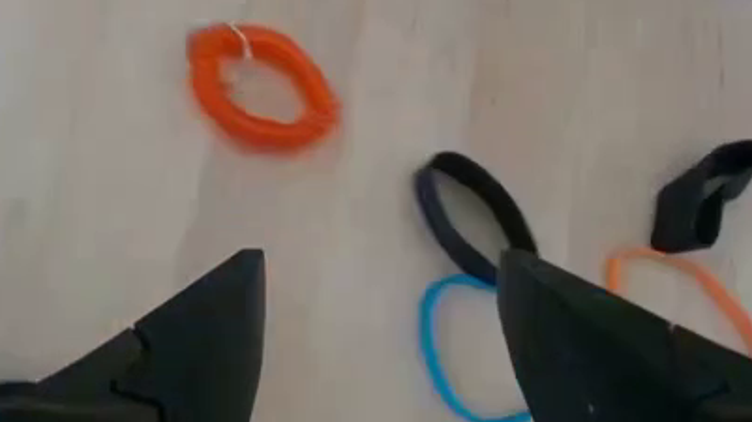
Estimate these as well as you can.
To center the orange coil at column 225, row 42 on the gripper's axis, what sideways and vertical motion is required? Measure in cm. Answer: You'd move 5.0 cm left and 2.2 cm up.
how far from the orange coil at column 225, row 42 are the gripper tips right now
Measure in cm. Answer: Something like 14.0 cm.
